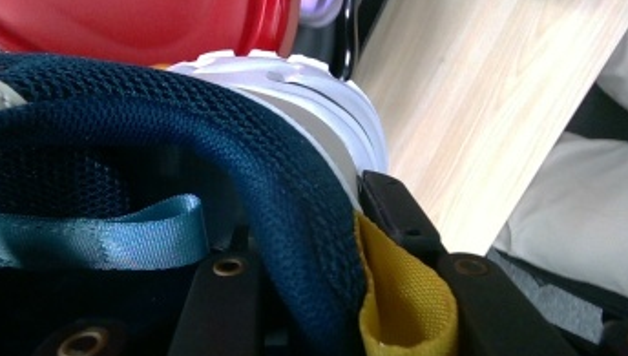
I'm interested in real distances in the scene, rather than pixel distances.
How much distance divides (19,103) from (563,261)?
0.650 metres

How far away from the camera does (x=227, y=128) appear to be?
7.3 centimetres

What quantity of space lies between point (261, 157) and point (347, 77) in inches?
12.83

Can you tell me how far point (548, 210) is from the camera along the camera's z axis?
55.7 centimetres

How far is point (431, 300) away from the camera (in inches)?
2.63

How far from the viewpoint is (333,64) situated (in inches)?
15.05

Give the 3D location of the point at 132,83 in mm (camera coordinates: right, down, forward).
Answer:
(-34, -18, 72)

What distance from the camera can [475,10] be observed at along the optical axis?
445 mm

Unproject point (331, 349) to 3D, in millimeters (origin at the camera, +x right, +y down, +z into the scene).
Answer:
(3, 30, 69)

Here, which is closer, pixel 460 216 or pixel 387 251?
pixel 387 251

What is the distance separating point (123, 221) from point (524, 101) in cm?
46.6

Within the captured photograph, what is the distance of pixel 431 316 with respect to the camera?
0.066 m

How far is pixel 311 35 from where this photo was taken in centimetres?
37.8

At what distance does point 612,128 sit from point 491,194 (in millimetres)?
289

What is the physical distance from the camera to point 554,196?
0.558m

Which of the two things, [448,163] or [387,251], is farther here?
[448,163]

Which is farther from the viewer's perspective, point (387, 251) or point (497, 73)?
point (497, 73)
